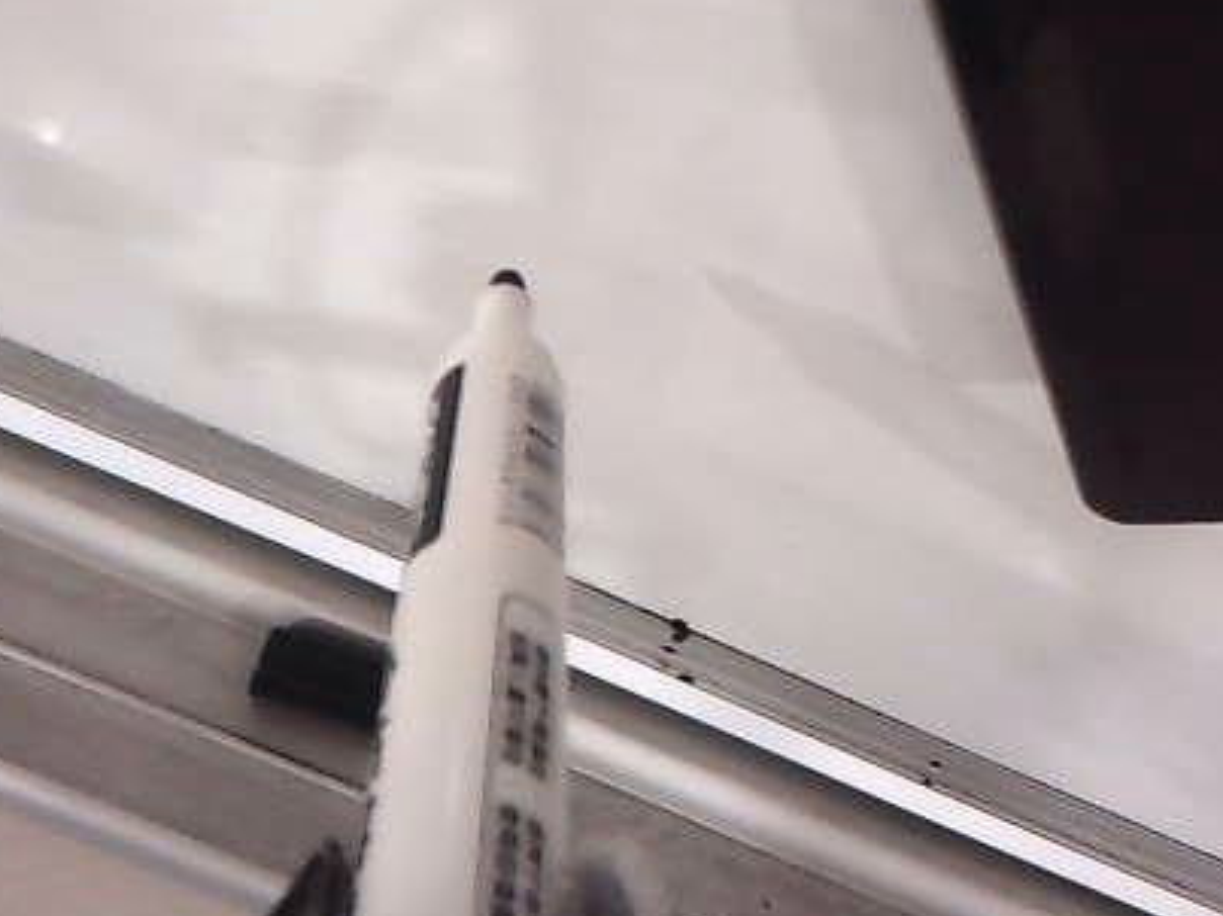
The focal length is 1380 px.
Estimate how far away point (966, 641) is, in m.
0.264
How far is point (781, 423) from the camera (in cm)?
23.3
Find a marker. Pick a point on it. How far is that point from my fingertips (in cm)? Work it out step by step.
Where the fingertips would meet: at (449, 887), depth: about 9.6 cm
Marker: at (471, 802), depth: about 9.5 cm
Forward = object depth - fingertip depth = 9.5 - 9.6 = -0.1 cm
Right of the fingertips: about 0.2 cm
Down from the fingertips: about -0.6 cm
Straight-line distance = sqrt(forward^2 + right^2 + down^2) = sqrt((-0.1)^2 + 0.2^2 + (-0.6)^2) = 0.6 cm
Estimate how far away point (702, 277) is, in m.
0.213
